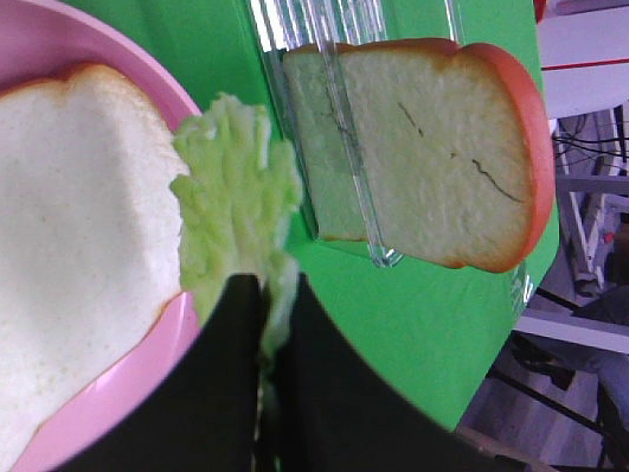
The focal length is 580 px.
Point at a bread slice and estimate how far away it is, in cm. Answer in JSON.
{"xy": [33, 223], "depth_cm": 18.8}
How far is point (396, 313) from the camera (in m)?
0.406
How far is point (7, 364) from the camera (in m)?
0.181
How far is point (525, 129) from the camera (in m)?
0.211
